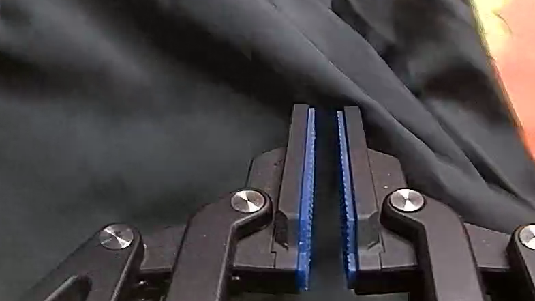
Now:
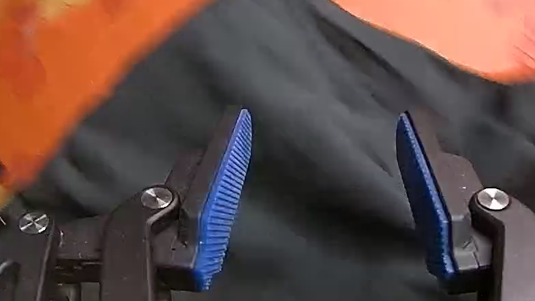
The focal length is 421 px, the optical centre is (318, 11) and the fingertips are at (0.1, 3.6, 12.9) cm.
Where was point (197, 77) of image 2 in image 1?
out of view
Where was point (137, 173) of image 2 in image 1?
[52, 11]
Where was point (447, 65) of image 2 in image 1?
out of view
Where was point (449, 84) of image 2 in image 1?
out of view
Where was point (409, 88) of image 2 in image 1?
out of view
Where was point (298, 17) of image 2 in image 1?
out of view
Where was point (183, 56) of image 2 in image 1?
out of view
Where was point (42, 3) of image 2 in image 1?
out of view
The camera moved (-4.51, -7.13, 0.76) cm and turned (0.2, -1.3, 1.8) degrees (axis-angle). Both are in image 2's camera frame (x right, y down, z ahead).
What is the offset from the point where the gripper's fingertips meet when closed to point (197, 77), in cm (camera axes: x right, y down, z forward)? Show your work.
Match in image 1: out of view, so can't triangulate
Estimated depth ≈ 18.7 cm
Right of the camera ≈ -5.6 cm
Down from the camera ≈ 3.0 cm
Offset = (right, down, depth) - fingertips = (-5.6, 3.0, 18.7) - (0.1, 3.6, 12.9) = (-5.7, -0.6, 5.8) cm
Between the fingers? no
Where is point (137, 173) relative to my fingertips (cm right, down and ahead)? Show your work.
Match in image 1: (52, 11)
Lens distortion: too large to triangulate
Estimated depth ≈ 17.6 cm
Right of the camera ≈ -8.6 cm
Down from the camera ≈ 7.7 cm
Offset = (right, down, depth) - fingertips = (-8.6, 7.7, 17.6) - (0.1, 3.6, 12.9) = (-8.7, 4.1, 4.7) cm
Between the fingers? no
